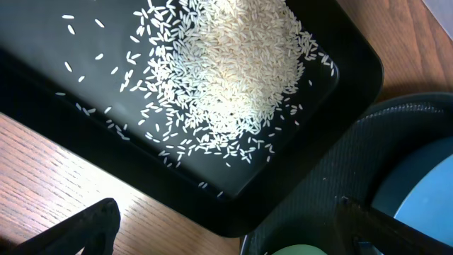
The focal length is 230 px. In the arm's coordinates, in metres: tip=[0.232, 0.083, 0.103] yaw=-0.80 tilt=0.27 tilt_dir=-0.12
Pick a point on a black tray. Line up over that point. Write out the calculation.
Black tray: at (38, 43)
Where the gripper would land: (200, 130)
Offset right in the image ≈ -0.111 m
Offset up in the image ≈ 0.069 m
Image right, in the arm's axes = (cos(yaw), sin(yaw)) = (cos(-0.80), sin(-0.80)) = (0.697, -0.717)
Image up, in the arm's axes = (-sin(yaw), cos(yaw)) = (0.717, 0.697)
Move = offset right × image right + offset up × image up = -0.111 × (0.697, -0.717) + 0.069 × (0.717, 0.697) = (-0.028, 0.128) m
New position = tip + move = (0.232, 0.083) + (-0.028, 0.128) = (0.204, 0.211) m
Distance to move = √((-0.028)² + 0.128²) = 0.131 m
Lined up to begin with (within 0.02 m)? 0.131 ≥ 0.02, so no
